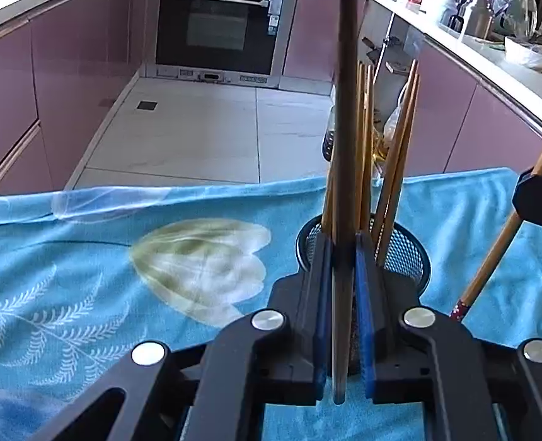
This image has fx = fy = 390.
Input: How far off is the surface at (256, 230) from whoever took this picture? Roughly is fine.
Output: 0.4 meters.
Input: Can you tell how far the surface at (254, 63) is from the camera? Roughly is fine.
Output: 2.3 meters.
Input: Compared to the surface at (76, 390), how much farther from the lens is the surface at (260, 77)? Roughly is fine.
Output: 2.1 meters.
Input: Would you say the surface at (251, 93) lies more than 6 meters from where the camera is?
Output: No.
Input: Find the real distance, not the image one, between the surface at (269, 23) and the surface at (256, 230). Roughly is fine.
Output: 2.1 meters.
